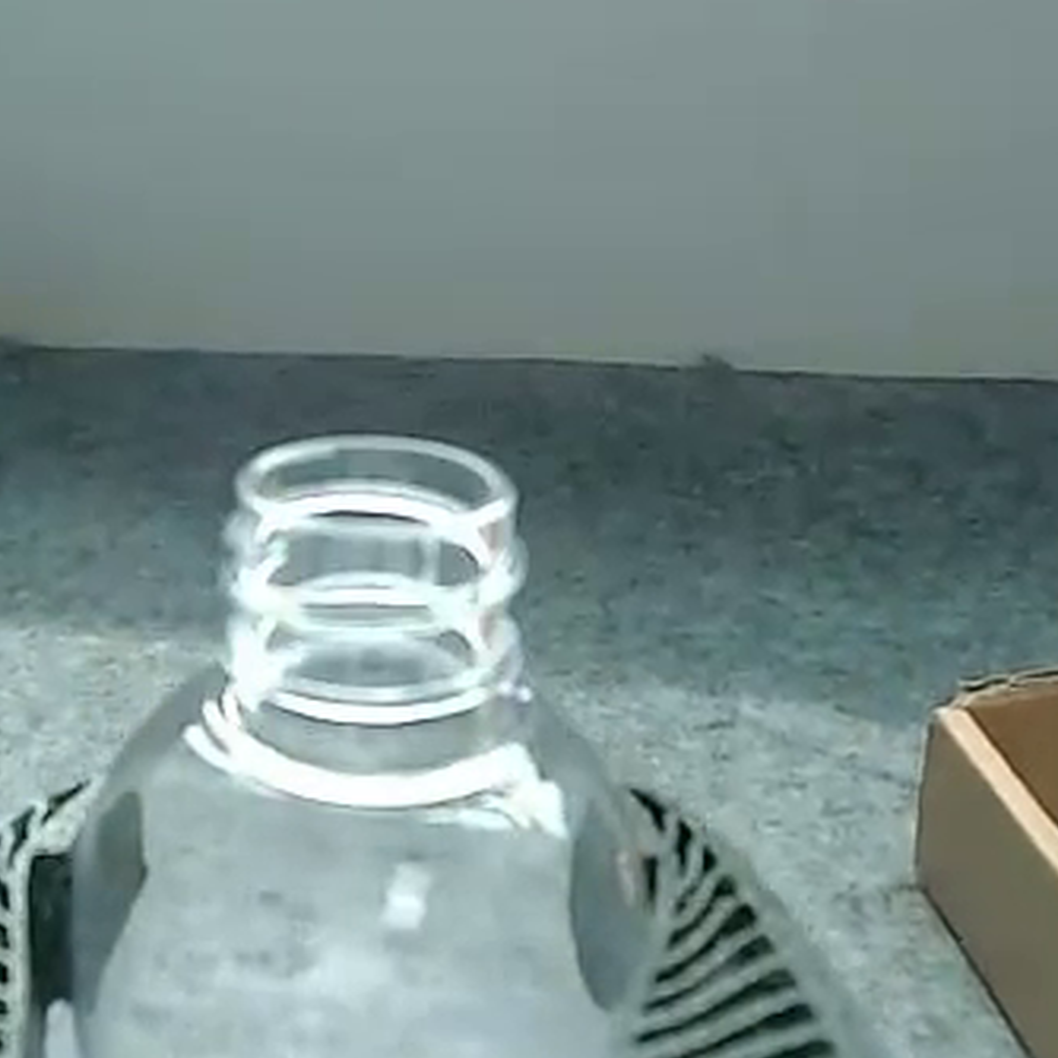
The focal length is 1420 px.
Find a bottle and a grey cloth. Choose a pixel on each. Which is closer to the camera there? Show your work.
Bottle: pixel (353, 932), depth ≈ 10.1 cm
Grey cloth: pixel (777, 559), depth ≈ 37.6 cm
Depths: 10.1 < 37.6
Closer to the camera: bottle
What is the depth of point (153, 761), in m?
0.11
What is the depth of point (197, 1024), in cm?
10.3
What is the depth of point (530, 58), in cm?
43.3
